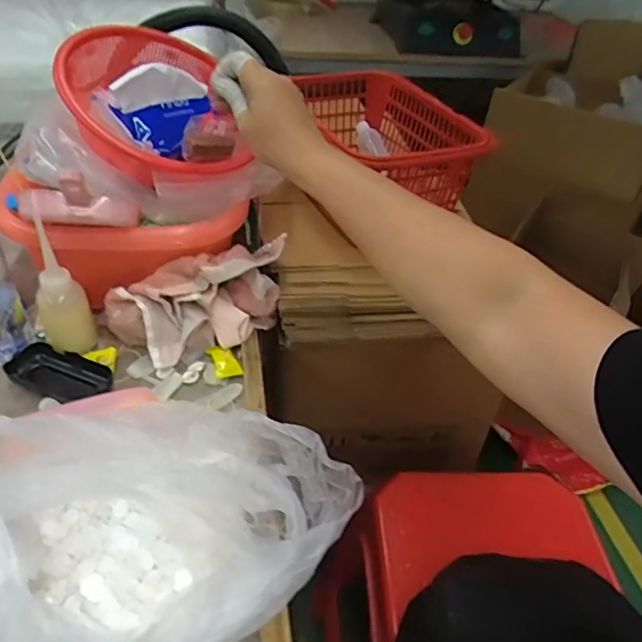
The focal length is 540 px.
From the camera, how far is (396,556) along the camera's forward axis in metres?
0.648

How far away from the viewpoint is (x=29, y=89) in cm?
96.1

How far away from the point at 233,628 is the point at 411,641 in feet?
0.918

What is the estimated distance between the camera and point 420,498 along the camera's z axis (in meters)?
0.700

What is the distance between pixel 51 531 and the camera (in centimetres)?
44.3

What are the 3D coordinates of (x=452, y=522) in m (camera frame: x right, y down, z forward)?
(0.163, 0.250, 0.674)

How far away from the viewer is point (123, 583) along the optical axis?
1.365ft

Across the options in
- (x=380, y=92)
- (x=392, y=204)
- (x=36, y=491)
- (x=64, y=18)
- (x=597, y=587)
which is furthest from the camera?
(x=64, y=18)

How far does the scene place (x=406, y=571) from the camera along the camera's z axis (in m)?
0.631

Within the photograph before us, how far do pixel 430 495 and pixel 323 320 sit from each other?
0.274 metres

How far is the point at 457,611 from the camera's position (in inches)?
22.50

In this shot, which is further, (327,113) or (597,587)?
(327,113)

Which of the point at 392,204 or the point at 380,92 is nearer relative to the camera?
the point at 392,204

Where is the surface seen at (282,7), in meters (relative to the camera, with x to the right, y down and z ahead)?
(-0.121, -0.982, 1.706)

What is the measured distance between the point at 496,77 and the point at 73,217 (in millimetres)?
1387

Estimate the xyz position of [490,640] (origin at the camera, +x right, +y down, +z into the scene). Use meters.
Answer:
(0.174, 0.327, 0.557)

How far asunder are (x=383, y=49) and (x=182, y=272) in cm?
132.1

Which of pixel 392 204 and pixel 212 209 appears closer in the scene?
pixel 392 204

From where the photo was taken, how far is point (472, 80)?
1.564 metres

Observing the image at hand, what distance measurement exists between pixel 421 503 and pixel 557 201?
2.901 ft

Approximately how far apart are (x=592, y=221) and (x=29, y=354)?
1275mm

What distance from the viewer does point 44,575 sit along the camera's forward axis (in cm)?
41.6

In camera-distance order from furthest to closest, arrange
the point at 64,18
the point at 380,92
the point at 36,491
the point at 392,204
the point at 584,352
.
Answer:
the point at 64,18
the point at 380,92
the point at 392,204
the point at 36,491
the point at 584,352
